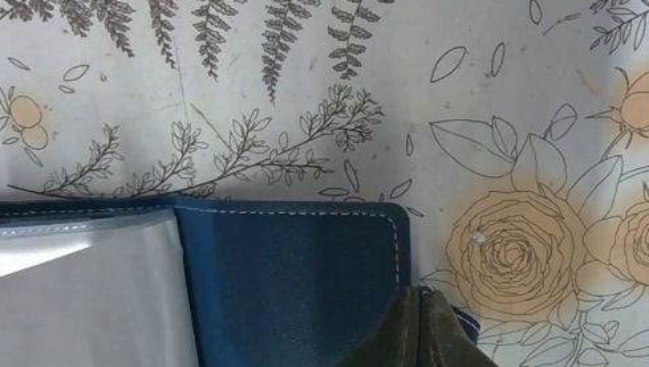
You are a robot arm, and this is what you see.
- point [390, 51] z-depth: 0.158 m
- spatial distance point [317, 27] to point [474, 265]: 0.080 m
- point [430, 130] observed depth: 0.159 m
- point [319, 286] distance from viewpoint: 0.173 m
